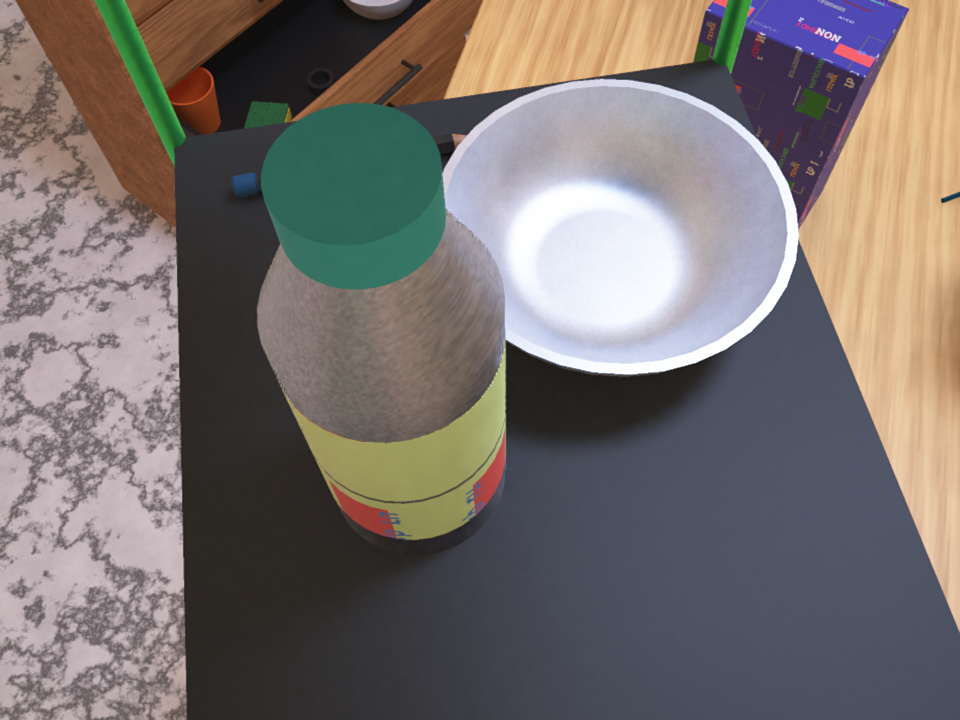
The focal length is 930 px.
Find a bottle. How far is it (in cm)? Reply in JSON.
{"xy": [385, 328], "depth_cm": 16.7}
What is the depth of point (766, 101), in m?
0.57
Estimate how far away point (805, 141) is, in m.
0.58
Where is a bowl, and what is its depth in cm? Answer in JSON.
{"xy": [625, 224], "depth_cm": 30.9}
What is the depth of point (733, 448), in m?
0.28
